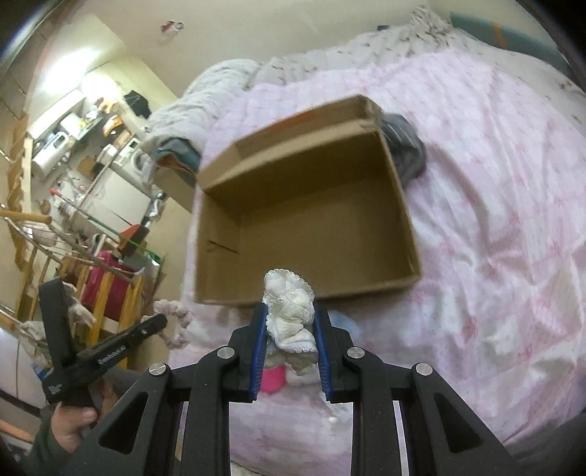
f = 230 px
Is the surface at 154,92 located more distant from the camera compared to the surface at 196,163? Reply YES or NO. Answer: YES.
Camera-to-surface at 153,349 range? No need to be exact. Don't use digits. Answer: One thousand one hundred seventy-seven millimetres.
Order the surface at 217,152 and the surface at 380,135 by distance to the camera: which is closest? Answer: The surface at 380,135.
